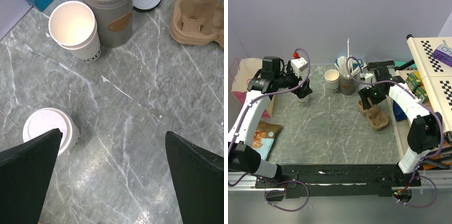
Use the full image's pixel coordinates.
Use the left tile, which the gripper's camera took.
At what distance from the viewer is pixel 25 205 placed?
9.8cm

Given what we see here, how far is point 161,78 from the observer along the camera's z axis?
0.44 m

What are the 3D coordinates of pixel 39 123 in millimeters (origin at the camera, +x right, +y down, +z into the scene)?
(-125, 21, 320)

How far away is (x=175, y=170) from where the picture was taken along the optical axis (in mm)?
121

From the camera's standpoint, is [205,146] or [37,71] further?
[37,71]

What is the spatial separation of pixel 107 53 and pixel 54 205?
14.89 inches

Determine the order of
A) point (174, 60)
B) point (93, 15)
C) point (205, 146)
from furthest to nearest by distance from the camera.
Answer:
point (174, 60) → point (205, 146) → point (93, 15)

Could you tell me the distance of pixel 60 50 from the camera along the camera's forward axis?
0.47 meters

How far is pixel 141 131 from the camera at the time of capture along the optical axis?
42.2 cm

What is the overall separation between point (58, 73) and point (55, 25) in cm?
13.6

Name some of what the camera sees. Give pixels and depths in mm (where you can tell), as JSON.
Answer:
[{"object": "grey cup", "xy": [113, 19], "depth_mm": 361}, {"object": "open cup", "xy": [72, 25], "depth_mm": 345}, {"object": "lidded cup", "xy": [45, 128]}]

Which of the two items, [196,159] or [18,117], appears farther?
[18,117]

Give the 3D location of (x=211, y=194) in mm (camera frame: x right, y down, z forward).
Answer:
(41, 34, 73)

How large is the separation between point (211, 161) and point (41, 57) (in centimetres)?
48.3

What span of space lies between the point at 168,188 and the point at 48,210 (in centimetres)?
26.8

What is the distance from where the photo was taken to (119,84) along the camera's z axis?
0.45m

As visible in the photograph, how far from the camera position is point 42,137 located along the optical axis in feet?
0.41

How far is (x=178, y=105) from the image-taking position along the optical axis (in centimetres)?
42.6
